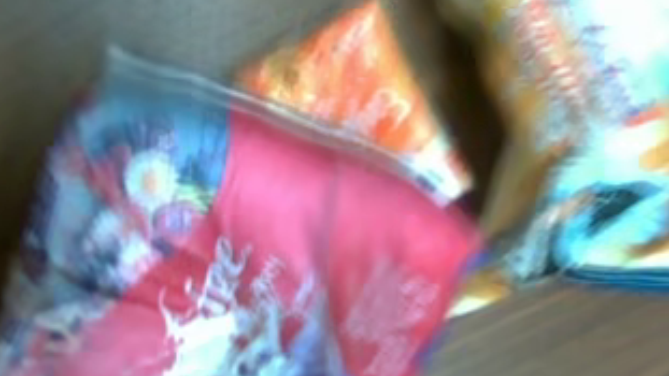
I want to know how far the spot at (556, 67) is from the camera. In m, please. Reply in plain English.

As far as I can tell, the spot at (556, 67) is 0.22 m from the camera.

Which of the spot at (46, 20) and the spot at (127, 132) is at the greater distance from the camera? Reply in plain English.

Between the spot at (46, 20) and the spot at (127, 132), the one lying at greater depth is the spot at (46, 20).

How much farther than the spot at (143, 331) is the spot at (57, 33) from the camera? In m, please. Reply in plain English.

From the camera, the spot at (57, 33) is more distant than the spot at (143, 331) by 0.06 m.

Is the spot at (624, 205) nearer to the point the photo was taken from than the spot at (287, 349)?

no

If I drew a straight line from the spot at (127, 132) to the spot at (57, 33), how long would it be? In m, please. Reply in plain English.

Between the spot at (127, 132) and the spot at (57, 33), the distance is 0.08 m.

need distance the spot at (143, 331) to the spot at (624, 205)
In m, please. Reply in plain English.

A straight line from the spot at (143, 331) to the spot at (624, 205) would be 0.16 m long.

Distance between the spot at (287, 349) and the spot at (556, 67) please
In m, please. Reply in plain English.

distance from the spot at (287, 349) to the spot at (556, 67) is roughly 0.12 m

